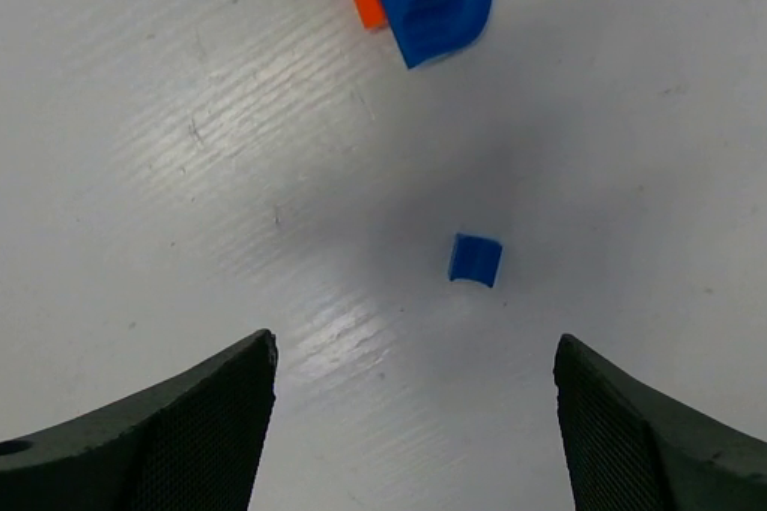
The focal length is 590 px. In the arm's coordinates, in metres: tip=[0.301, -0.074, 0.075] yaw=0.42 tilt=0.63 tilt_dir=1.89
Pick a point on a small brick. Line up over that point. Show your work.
Small brick: pixel (475, 261)
Going straight down, the gripper lands at: (409, 276)
Gap right in the image ≈ 0.023 m
Gap up in the image ≈ 0.006 m
Image right, in the arm's axes = (cos(yaw), sin(yaw)) = (cos(0.42), sin(0.42)) = (0.913, 0.408)
Image up, in the arm's axes = (-sin(yaw), cos(yaw)) = (-0.408, 0.913)
Move = gap right · image right + gap up · image up = 0.023 · (0.913, 0.408) + 0.006 · (-0.408, 0.913) = (0.019, 0.015) m
Target = tip + move = (0.301, -0.074) + (0.019, 0.015) = (0.320, -0.059) m
Length of the move = √(0.019² + 0.015²) = 0.024 m
Lined up already (within 0.02 m)? 0.024 ≥ 0.02, so no
